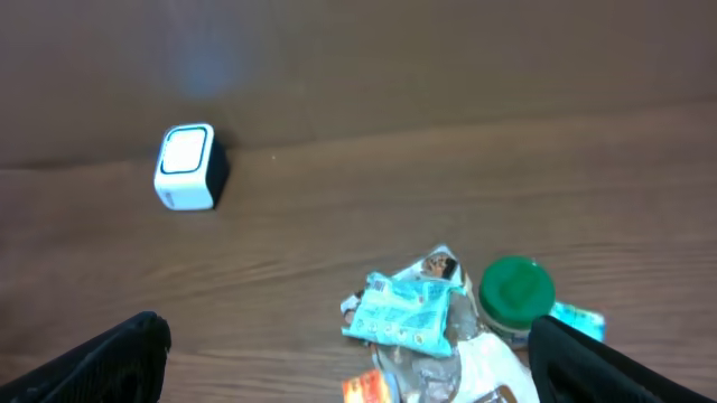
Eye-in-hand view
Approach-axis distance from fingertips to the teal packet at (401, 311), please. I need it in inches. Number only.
8.7
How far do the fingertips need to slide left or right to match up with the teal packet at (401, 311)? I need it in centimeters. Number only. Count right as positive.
+4.6
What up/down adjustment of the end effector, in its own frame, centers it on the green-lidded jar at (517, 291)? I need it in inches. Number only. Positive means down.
+5.7
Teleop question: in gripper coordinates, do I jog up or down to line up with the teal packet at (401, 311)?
down
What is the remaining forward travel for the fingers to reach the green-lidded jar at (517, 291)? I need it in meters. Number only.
0.199
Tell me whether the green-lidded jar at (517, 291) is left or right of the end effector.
right
